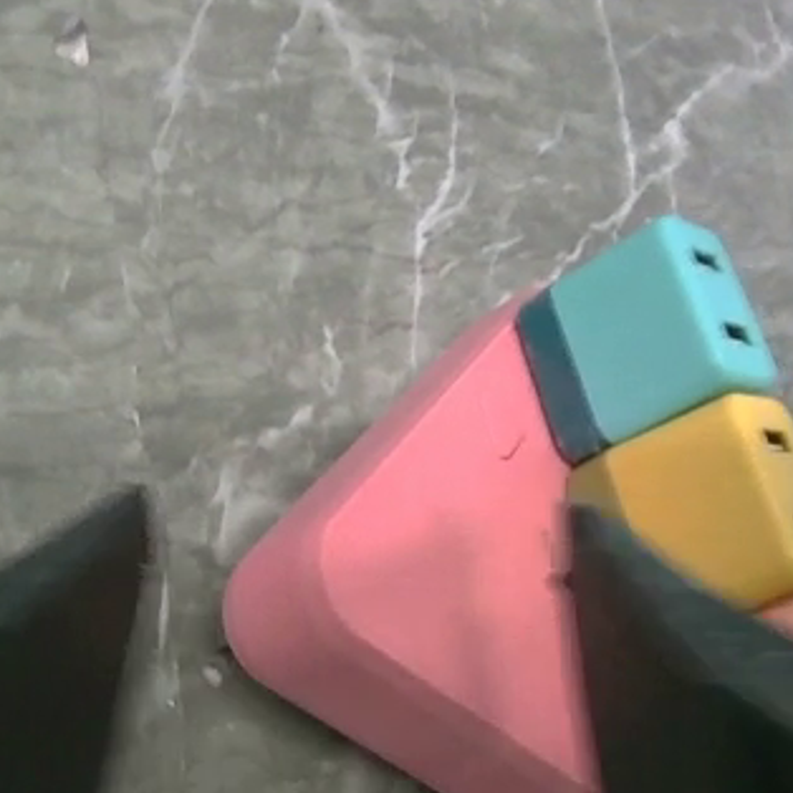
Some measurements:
Input: Suppose a camera move to centre the teal plug at (660, 327) is too large. Which side of centre will the teal plug at (660, 327) end up on, right or left?
Output: left
Input: Tapping the yellow cube at (721, 491) on its right edge sends it which way, away from the centre or toward the centre of the image?
Output: toward the centre
